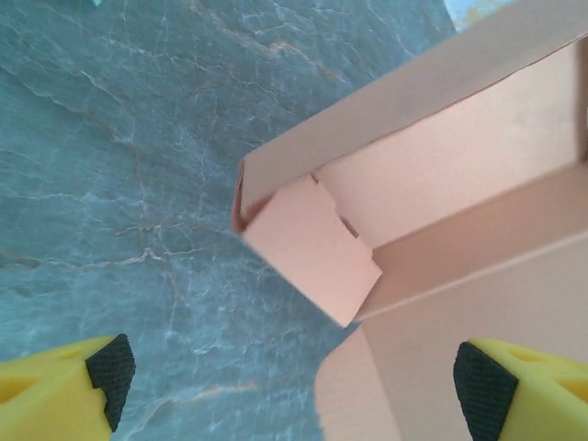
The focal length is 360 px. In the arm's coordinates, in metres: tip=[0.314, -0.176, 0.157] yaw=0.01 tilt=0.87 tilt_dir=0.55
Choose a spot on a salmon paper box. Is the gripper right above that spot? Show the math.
Salmon paper box: pixel (421, 209)
Where the gripper would land: (105, 277)
Error right in the image ≈ 0.120 m
Error up in the image ≈ 0.036 m
Image right, in the arm's axes = (cos(yaw), sin(yaw)) = (cos(0.01), sin(0.01)) = (1.000, 0.010)
Image up, in the arm's axes = (-sin(yaw), cos(yaw)) = (-0.010, 1.000)
Move = error right * image right + error up * image up = 0.120 * (1.000, 0.010) + 0.036 * (-0.010, 1.000) = (0.120, 0.037) m
Target = tip + move = (0.314, -0.176) + (0.120, 0.037) = (0.434, -0.139) m
Length of the move = sqrt(0.120^2 + 0.037^2) = 0.126 m
Lined up (within 0.02 m)? 0.126 >= 0.02, so no
